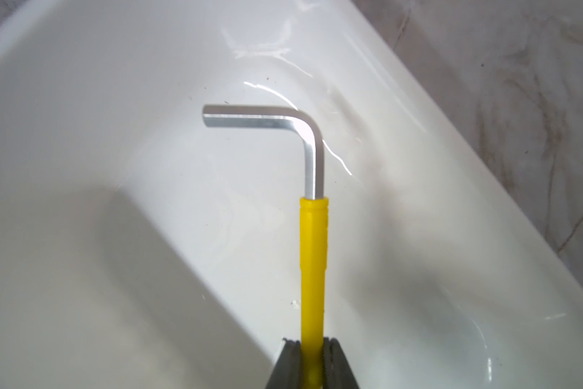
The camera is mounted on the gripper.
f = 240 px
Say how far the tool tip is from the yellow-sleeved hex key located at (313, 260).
Around 41 millimeters, I'd say.
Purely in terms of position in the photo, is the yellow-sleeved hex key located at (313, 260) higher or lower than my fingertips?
The yellow-sleeved hex key located at (313, 260) is higher in the photo.
